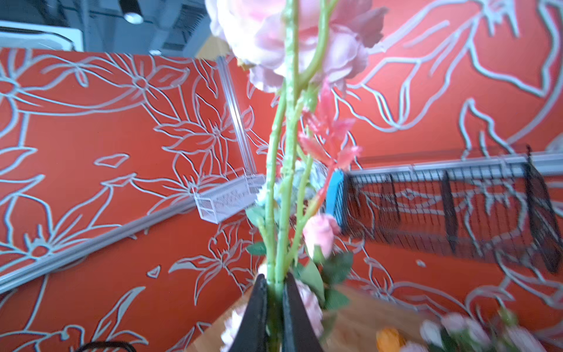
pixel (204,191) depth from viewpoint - 805 mm
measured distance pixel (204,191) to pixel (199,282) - 328 mm
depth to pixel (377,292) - 657 mm
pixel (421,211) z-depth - 506 mm
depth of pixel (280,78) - 89 mm
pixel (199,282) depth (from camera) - 763 mm
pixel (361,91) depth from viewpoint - 525 mm
